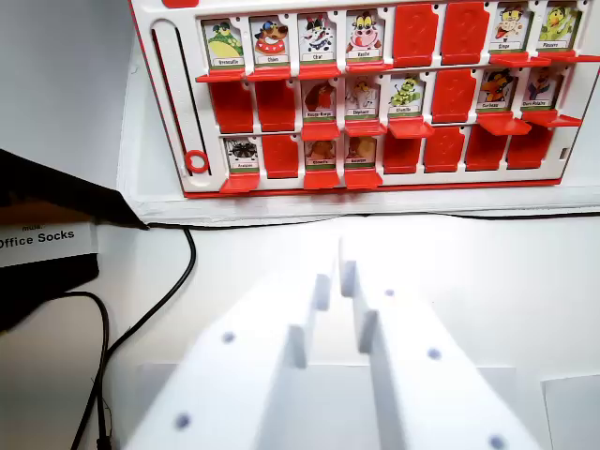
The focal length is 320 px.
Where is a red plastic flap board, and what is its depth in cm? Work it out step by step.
Pixel: (465, 23)
Edges: (443, 30), (485, 36)
Span in pixels = √((485 - 443)² + (36 - 30)²) = 42 px
Real span ≈ 2.8 cm
Distance = focal length · real span / span in pixels = 320 · 2.8 / 42 = 21.3 cm
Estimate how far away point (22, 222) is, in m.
0.271
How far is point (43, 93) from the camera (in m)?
0.225
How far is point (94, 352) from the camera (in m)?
0.271
